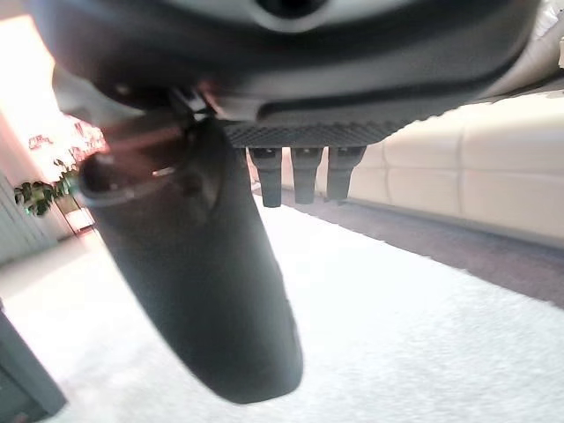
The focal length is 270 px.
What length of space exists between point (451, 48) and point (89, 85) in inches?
2.51

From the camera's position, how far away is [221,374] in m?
0.073

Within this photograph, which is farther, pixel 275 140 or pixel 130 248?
pixel 275 140

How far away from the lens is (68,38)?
0.139 feet

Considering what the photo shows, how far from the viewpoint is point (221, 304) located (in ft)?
0.216

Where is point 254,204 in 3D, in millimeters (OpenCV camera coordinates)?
(-7, -4, 71)

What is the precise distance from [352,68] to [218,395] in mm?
88

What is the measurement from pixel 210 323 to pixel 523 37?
0.272 ft

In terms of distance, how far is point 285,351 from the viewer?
80mm

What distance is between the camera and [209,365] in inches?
2.80

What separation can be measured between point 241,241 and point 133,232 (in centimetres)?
2.3

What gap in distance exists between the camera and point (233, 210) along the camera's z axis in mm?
63

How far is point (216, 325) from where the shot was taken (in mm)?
67

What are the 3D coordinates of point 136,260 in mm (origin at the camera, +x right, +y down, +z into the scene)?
(-32, 9, 58)

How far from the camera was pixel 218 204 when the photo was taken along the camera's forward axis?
6.0 cm

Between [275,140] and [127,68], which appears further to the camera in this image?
[275,140]

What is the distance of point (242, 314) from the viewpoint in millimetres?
68

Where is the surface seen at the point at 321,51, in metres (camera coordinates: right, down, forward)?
(0.007, -0.028, 0.044)

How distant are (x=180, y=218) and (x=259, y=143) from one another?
0.036 metres

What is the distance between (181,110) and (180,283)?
3.8 centimetres
